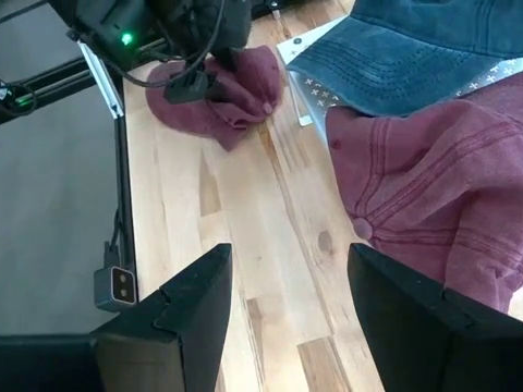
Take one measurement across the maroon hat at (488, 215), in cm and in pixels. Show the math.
Physical span ≈ 14.1 cm
Endpoints: (464, 97), (507, 308)
Span in pixels = √((507 - 464)² + (308 - 97)²) = 215 px
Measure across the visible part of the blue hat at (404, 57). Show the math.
Physical span ≈ 18.0 cm
Endpoints: (296, 57), (520, 57)
Span in pixels = 520 - 296 = 224 px
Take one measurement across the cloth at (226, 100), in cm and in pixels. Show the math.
Physical span ≈ 18.7 cm
Endpoints: (172, 127), (279, 75)
Span in pixels = √((279 - 172)² + (127 - 75)²) = 119 px
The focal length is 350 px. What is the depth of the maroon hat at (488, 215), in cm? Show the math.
Depth = focal length · physical span / span in pixels = 350 · 14.1 / 215 = 23.0 cm
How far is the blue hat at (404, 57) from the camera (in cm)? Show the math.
Depth = focal length · physical span / span in pixels = 350 · 18.0 / 224 = 28.1 cm
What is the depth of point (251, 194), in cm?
48.0
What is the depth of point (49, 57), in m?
2.21
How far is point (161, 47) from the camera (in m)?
0.65
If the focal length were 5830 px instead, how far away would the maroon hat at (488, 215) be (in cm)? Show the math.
Depth = focal length · physical span / span in pixels = 5830 · 14.1 / 215 = 382.3 cm
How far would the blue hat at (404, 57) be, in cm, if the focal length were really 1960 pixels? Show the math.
Depth = focal length · physical span / span in pixels = 1960 · 18.0 / 224 = 157.5 cm
